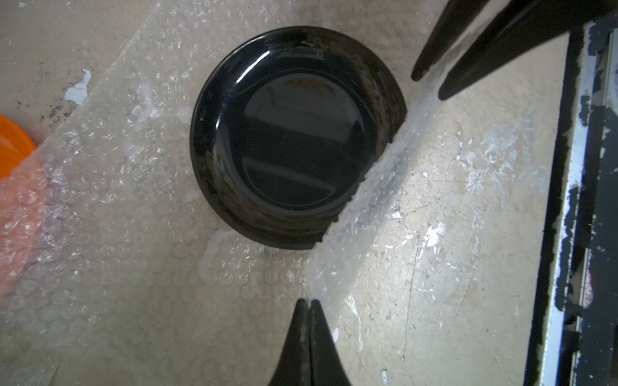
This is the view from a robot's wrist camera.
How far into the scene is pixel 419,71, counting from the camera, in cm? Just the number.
10.3
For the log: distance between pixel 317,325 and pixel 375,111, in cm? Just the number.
14.3
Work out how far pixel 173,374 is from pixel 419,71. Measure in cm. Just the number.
23.0
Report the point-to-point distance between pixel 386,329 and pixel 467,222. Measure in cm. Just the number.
9.0
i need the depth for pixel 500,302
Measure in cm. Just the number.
14.5
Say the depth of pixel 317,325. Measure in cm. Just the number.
7.6
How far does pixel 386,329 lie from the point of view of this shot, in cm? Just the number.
14.6
